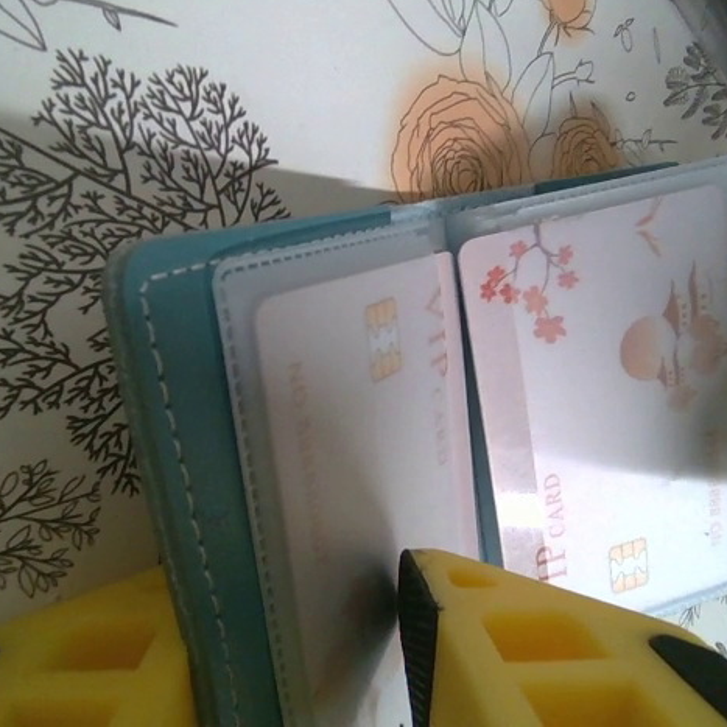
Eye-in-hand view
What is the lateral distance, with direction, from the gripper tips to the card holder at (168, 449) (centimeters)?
1.6 centimeters left
